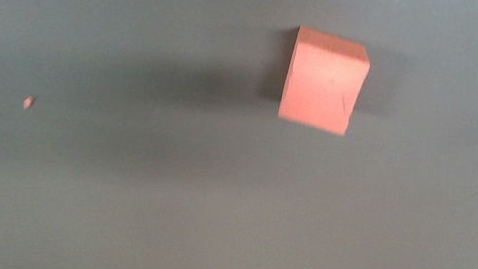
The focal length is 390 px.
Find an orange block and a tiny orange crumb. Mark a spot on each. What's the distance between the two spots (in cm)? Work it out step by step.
Orange block: at (323, 92), depth: about 31.2 cm
Tiny orange crumb: at (28, 103), depth: about 39.7 cm
Difference across the image: about 29.7 cm
Depth difference = 39.7 - 31.2 = 8.5 cm
Total distance = sqrt(difference across the image^2 + depth difference^2) = sqrt(29.7^2 + 8.5^2) = 30.9 cm
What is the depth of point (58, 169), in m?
0.436
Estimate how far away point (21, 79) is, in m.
0.387
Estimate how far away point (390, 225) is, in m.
0.447
